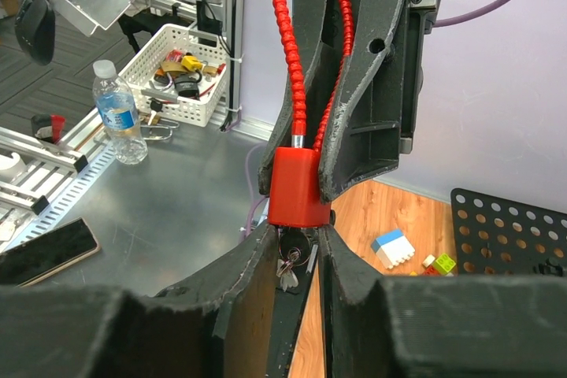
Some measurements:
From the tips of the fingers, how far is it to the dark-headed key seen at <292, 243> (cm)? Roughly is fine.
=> 1 cm.
